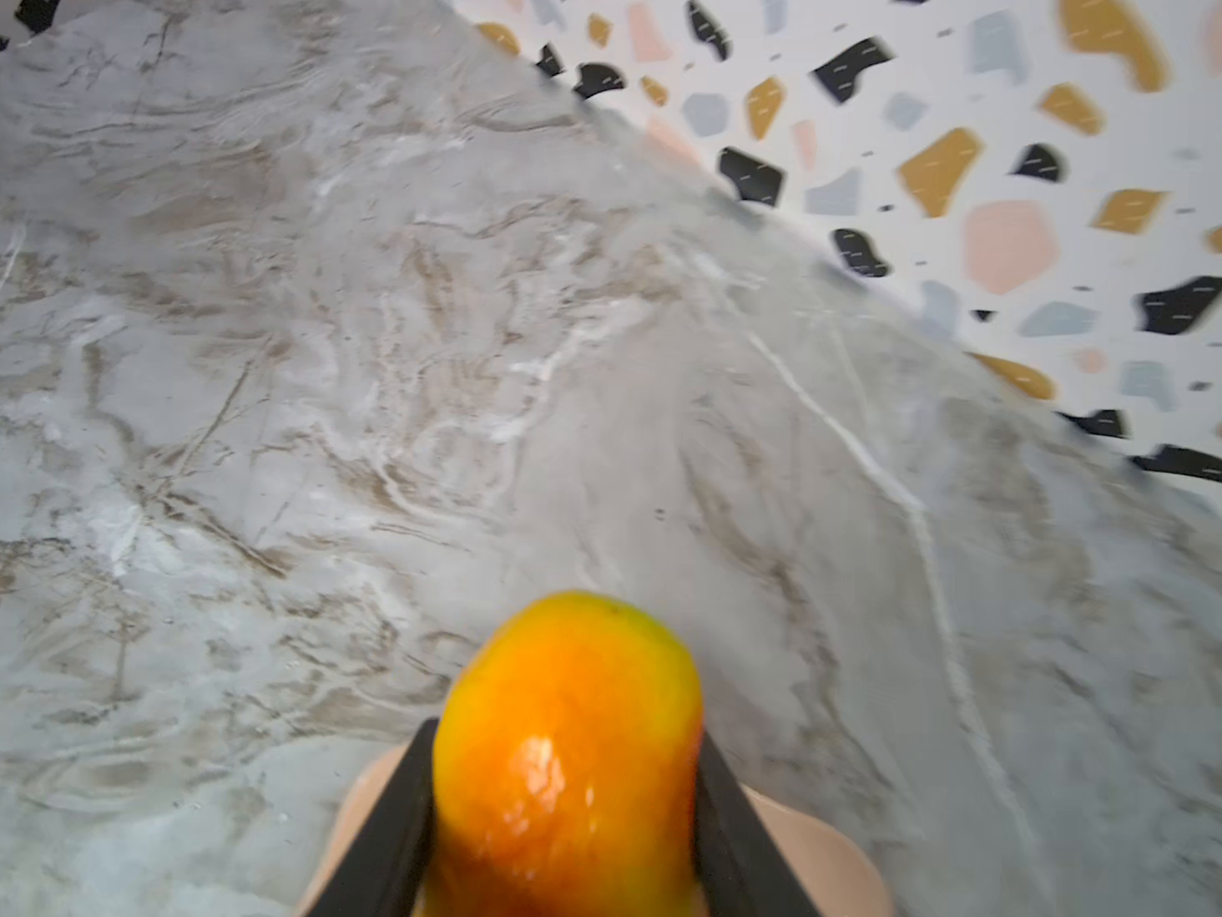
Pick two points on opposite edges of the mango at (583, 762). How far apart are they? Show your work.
True size ≈ 3.9 cm
Edge pixels: (433, 762), (696, 762)
Size in the image = 696 − 433 = 263 px
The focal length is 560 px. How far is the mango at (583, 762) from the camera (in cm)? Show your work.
Distance = focal length × true size ÷ size in the image = 560 × 3.9 ÷ 263 = 8.3 cm
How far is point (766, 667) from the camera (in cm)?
29.4
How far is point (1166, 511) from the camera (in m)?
0.359
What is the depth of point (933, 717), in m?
0.292
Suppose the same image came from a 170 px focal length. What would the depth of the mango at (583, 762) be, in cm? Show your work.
Distance = focal length × true size ÷ size in the image = 170 × 3.9 ÷ 263 = 2.5 cm
